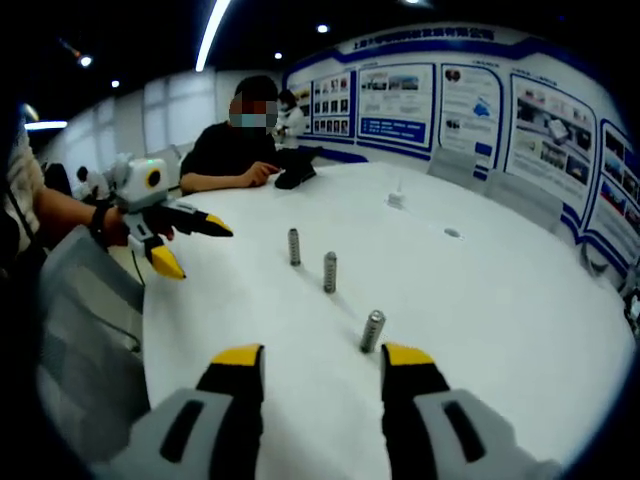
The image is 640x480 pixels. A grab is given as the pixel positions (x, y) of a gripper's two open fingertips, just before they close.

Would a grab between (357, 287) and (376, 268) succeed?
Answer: No

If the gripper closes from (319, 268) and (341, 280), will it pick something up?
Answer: Yes

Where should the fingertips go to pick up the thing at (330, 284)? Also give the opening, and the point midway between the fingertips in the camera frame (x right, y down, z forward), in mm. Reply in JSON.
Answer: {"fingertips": [[309, 268], [351, 279]], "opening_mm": 55, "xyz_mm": [8, 33, 260]}

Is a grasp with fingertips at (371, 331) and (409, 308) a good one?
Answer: No

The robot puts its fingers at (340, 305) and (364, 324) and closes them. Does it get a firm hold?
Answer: No

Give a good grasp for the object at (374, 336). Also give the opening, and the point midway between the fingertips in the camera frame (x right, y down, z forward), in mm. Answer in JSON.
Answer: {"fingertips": [[360, 323], [384, 345]], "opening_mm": 34, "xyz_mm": [47, 83, 187]}

